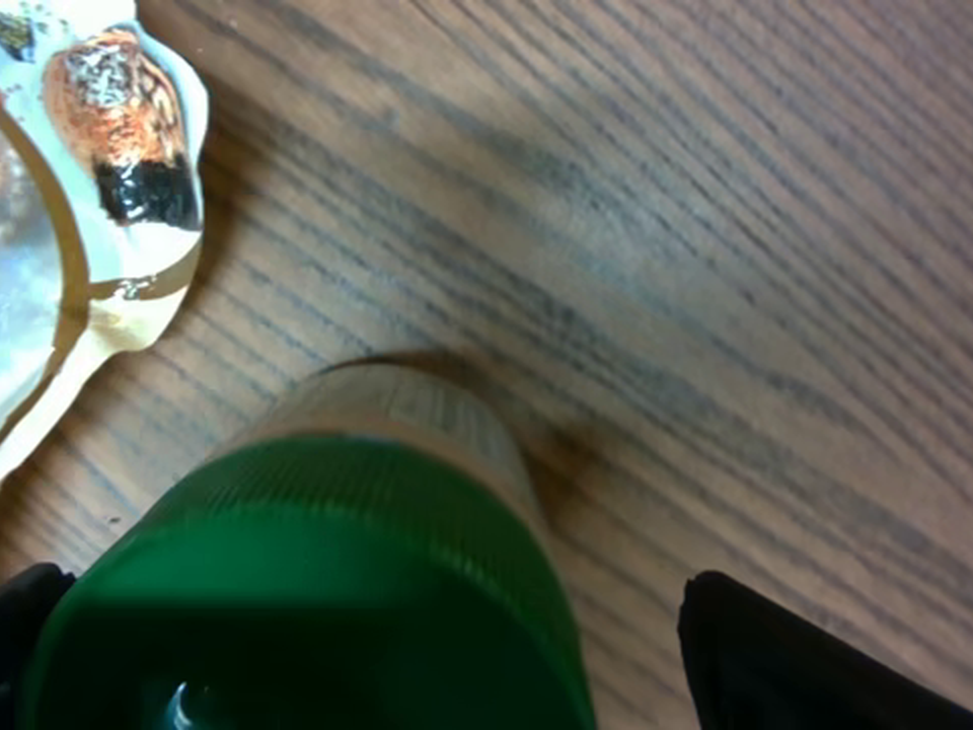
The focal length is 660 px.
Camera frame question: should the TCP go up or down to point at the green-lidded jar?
up

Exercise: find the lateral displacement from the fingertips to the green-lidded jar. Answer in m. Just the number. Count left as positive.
+0.006

